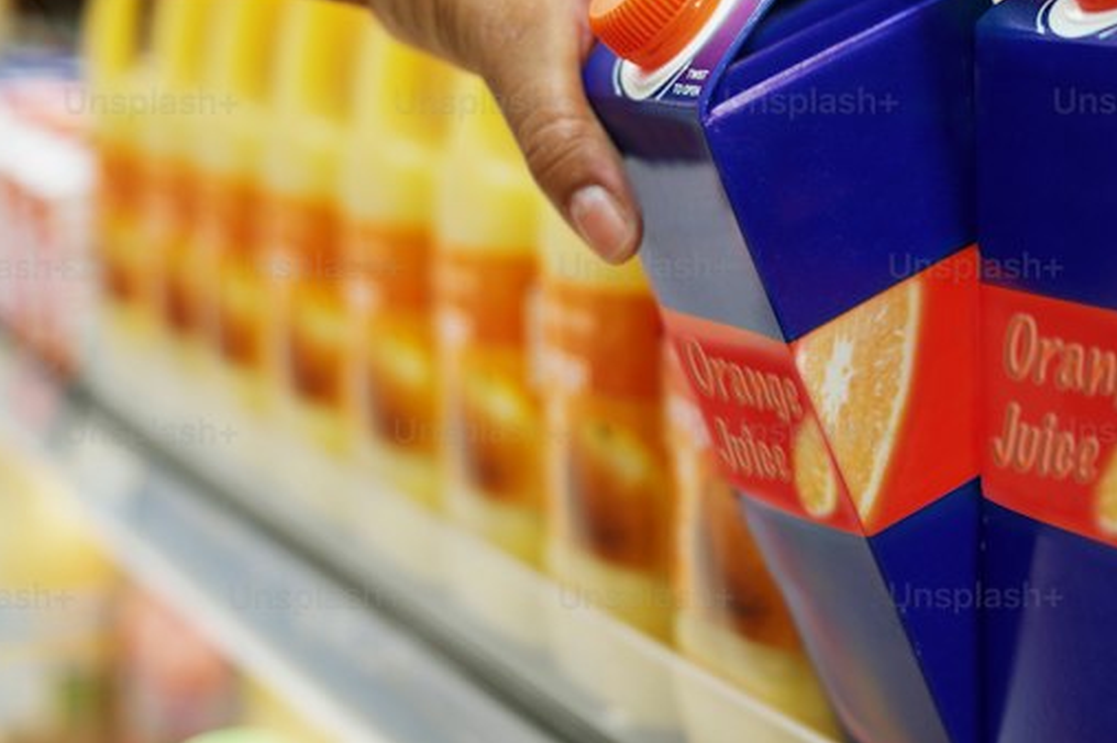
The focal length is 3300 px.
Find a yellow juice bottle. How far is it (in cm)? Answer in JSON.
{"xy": [489, 337], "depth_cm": 95.1}
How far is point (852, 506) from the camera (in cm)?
69.2
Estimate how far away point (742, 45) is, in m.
0.690
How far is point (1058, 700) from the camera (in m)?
0.681
